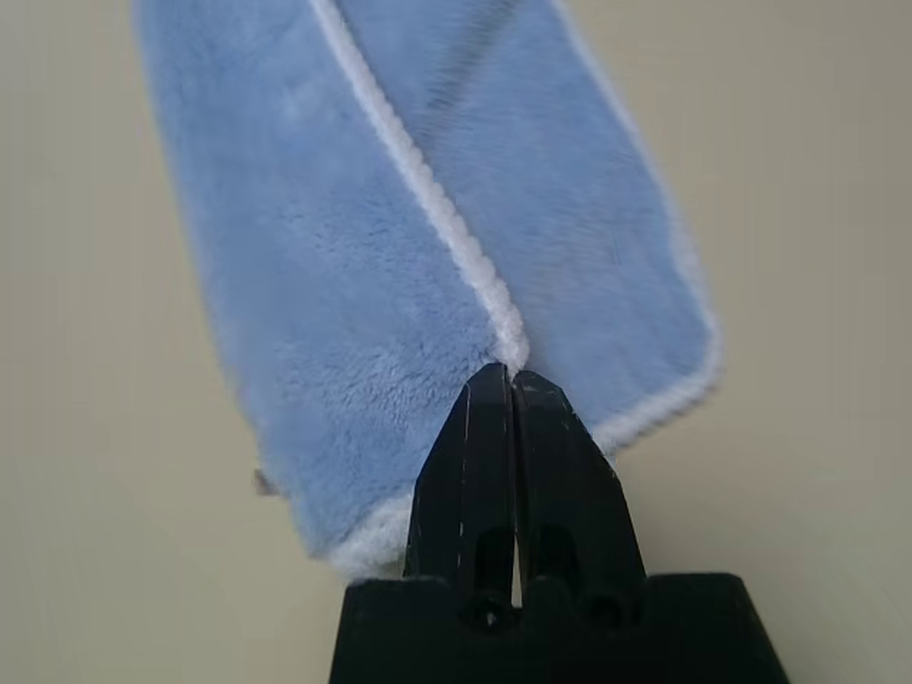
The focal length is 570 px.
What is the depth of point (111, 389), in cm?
16.5
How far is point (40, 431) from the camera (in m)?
0.161
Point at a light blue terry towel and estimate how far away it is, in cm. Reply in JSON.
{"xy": [422, 195], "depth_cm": 16.6}
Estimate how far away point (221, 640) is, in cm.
14.5
